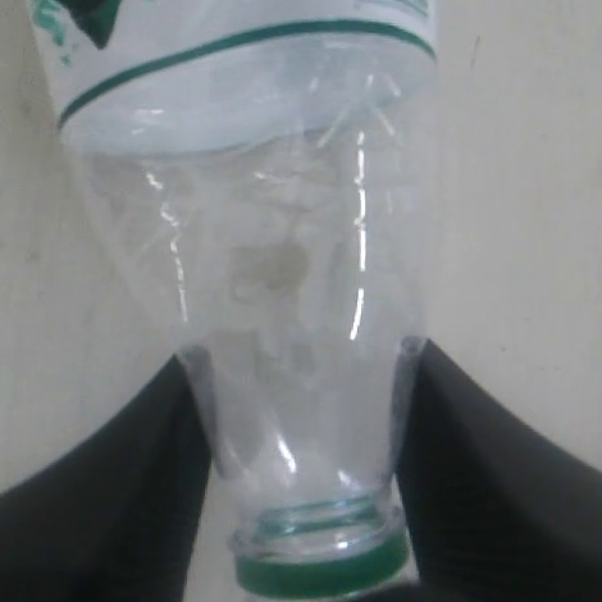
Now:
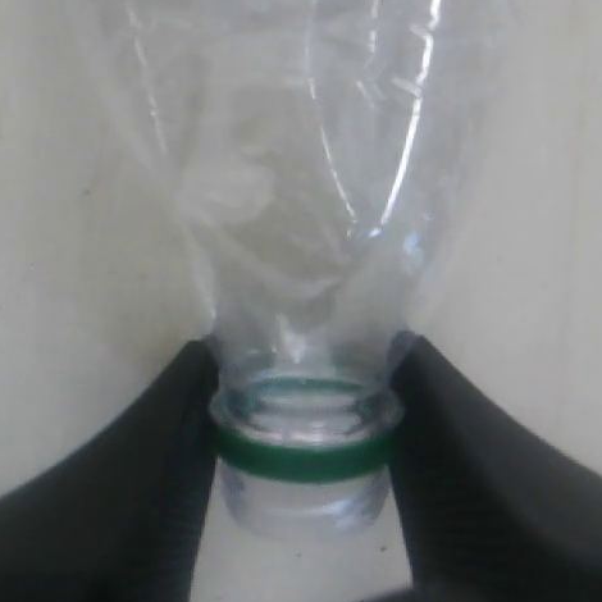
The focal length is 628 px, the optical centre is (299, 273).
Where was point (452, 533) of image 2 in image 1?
on the gripper
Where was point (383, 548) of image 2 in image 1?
out of view
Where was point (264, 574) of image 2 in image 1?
out of view
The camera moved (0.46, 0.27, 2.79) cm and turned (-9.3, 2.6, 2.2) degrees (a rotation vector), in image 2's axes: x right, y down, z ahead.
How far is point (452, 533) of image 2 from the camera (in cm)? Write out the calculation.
Match in image 1: it moves with the camera, so can't triangulate
Estimated depth ≈ 8.8 cm
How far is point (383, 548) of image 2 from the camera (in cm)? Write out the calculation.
Match in image 1: out of view, so can't triangulate
Estimated depth ≈ 14.0 cm
